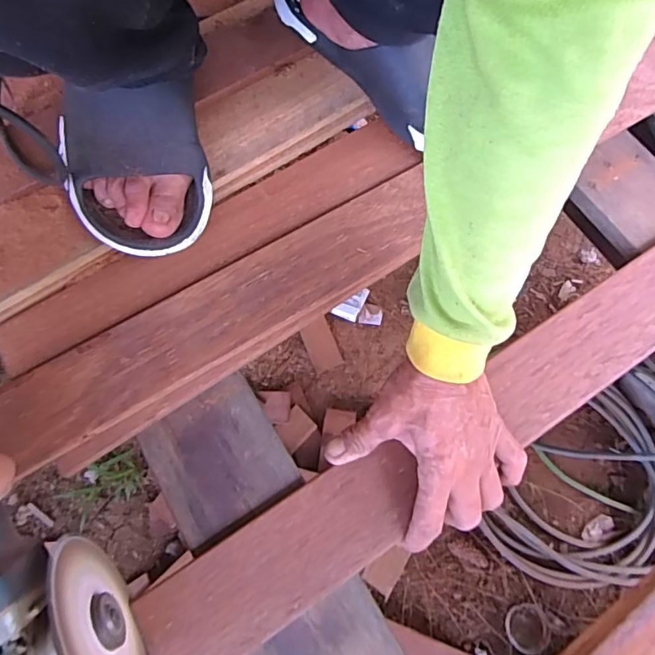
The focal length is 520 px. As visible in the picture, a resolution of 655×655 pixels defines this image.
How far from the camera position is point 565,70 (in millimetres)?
214

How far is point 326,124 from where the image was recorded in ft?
1.512

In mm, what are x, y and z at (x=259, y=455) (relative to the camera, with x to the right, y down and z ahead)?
(-52, 90, 401)

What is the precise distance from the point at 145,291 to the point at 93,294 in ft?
0.131

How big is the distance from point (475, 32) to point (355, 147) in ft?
0.798

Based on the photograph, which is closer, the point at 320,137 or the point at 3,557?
the point at 3,557

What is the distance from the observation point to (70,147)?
38.3cm

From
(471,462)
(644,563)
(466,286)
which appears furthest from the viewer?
(644,563)

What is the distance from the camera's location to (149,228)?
0.389m

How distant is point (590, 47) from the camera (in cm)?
20.5

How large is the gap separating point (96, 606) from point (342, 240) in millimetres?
290

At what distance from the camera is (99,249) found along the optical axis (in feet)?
1.355

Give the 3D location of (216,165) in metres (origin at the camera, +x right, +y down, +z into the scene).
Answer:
(-0.097, -0.144, 0.433)

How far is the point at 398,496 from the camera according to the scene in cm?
38.7

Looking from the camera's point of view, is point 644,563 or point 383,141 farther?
point 644,563

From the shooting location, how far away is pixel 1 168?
16.00 inches

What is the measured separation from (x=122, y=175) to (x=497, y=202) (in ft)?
0.914

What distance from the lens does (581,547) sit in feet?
3.612

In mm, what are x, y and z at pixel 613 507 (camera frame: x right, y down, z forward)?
(589, 357, 1132)

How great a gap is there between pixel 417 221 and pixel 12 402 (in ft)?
1.108

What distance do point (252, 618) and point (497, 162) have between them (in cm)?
32.1

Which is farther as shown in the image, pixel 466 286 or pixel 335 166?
pixel 335 166

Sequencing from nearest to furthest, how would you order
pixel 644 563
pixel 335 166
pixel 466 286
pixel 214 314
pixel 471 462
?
pixel 466 286
pixel 471 462
pixel 214 314
pixel 335 166
pixel 644 563
